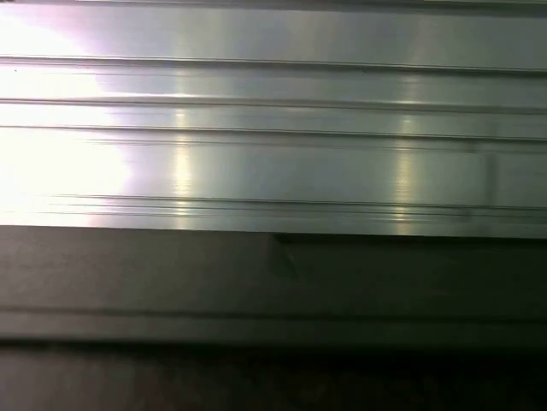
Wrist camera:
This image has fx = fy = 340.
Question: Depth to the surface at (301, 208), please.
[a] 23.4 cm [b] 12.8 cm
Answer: a

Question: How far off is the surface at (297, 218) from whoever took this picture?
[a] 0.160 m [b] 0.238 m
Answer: b

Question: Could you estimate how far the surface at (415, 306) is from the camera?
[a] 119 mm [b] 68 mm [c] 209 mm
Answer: c

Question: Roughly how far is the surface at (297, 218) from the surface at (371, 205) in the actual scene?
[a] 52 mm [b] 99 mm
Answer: a

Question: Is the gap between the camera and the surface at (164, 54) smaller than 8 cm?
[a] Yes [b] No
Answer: b

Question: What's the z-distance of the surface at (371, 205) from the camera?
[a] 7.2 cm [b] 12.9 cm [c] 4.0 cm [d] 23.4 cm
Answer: d

